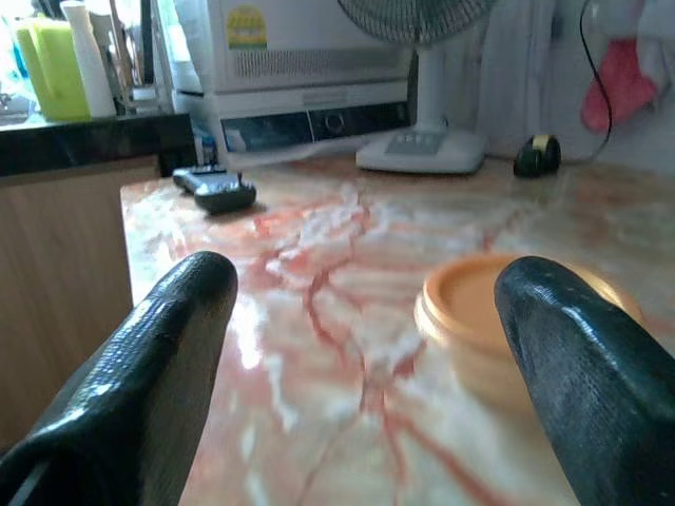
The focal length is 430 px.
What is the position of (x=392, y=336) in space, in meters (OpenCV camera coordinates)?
(0.038, 0.065, 0.315)

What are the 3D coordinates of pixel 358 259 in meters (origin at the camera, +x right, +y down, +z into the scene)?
(0.017, 0.011, 0.441)

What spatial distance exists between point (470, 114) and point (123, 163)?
80.8 centimetres

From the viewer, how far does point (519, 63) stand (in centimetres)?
88.6

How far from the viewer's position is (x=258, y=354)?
0.992 feet

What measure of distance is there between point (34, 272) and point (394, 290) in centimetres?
89.1

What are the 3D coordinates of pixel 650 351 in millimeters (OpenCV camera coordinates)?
(45, 15, 62)

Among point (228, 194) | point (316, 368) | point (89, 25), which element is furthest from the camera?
point (89, 25)

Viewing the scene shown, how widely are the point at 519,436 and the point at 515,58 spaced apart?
0.874 m

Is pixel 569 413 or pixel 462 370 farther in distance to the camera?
pixel 462 370

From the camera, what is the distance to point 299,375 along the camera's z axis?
28.0cm

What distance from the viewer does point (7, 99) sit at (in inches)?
38.58

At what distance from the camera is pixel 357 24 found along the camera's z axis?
0.723 metres

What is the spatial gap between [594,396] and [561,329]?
1.2 centimetres

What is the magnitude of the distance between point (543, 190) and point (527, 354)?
62.0 cm

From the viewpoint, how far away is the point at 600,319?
0.070 m

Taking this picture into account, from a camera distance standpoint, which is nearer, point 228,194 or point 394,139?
point 228,194

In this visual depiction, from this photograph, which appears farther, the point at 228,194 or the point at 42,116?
the point at 42,116

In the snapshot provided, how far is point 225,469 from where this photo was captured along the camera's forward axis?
0.216 meters

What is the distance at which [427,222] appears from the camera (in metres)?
0.528

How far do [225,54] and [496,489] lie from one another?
2.977ft

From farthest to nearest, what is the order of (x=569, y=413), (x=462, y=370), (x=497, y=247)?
(x=497, y=247) > (x=462, y=370) > (x=569, y=413)

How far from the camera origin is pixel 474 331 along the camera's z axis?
8.82 inches
